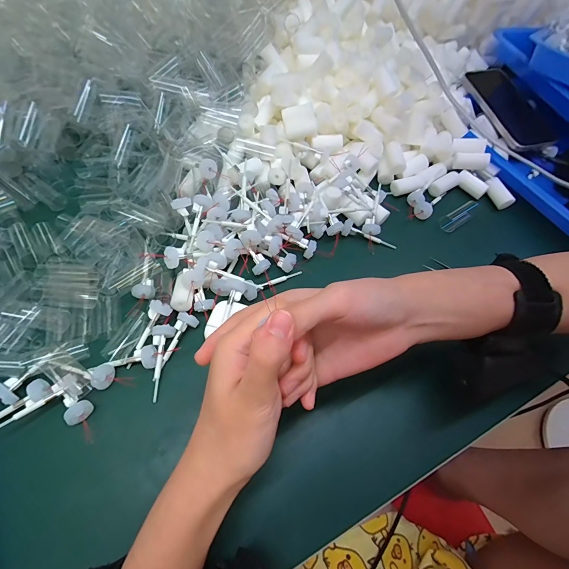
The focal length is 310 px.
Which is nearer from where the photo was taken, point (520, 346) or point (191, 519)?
point (191, 519)

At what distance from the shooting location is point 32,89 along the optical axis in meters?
0.375

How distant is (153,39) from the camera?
0.438 metres

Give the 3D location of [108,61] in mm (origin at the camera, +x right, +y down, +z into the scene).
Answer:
(-234, -296, 415)

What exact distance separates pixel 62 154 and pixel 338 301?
41.2 centimetres

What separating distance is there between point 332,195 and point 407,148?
6.62 inches

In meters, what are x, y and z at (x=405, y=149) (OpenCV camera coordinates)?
(0.170, -0.190, 0.440)

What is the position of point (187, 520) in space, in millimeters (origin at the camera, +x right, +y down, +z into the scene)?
(-52, 128, 169)

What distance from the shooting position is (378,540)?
0.392 m

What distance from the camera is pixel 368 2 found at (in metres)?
0.475

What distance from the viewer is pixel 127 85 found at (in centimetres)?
42.2

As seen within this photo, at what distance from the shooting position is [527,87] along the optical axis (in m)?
0.488

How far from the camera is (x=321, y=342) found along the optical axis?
0.735ft

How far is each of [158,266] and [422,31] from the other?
596 mm

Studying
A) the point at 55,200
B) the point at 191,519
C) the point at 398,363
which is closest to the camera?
the point at 191,519

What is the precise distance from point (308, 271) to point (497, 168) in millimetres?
300

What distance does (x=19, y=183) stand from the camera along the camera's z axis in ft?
1.182

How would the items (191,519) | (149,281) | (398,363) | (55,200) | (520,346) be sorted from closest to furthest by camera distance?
1. (191,519)
2. (520,346)
3. (398,363)
4. (149,281)
5. (55,200)

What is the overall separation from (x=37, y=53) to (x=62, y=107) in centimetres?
7.1

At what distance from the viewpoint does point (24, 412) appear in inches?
10.07

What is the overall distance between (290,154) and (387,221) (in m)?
0.150

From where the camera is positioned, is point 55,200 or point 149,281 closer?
point 149,281

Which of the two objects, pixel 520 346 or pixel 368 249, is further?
pixel 368 249
